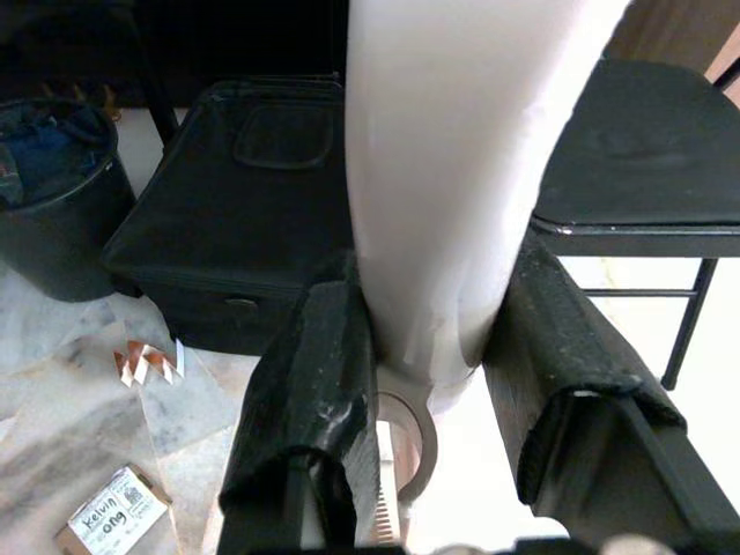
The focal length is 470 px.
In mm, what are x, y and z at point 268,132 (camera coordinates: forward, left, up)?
(832, 189, 249)

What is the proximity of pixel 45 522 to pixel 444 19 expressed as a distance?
875 mm

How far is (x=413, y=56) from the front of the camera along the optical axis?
69mm

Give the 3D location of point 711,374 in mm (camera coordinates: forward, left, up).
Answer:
(870, -622, -188)

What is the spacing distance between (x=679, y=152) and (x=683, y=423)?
63.2 cm

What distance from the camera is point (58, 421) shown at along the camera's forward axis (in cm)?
75.6

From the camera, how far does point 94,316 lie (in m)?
0.872

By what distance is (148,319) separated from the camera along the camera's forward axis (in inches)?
34.38

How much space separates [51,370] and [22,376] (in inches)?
1.80

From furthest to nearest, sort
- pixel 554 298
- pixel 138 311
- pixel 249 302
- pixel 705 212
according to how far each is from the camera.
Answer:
pixel 138 311 > pixel 249 302 > pixel 705 212 > pixel 554 298

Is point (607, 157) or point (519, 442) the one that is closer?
point (519, 442)

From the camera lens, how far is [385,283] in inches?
2.56

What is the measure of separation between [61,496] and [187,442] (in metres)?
0.186

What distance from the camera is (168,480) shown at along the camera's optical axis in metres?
0.709

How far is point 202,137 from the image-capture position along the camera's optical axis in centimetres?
82.5

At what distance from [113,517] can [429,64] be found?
2.548 ft

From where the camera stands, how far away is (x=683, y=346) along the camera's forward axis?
2.617ft

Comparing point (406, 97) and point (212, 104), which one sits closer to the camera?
point (406, 97)

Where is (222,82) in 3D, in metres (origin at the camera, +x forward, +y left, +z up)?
(0.900, 0.295, 0.366)

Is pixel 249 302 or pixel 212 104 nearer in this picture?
pixel 249 302

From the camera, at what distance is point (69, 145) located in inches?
30.84

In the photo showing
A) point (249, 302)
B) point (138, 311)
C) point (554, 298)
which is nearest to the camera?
point (554, 298)

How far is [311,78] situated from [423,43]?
0.984m
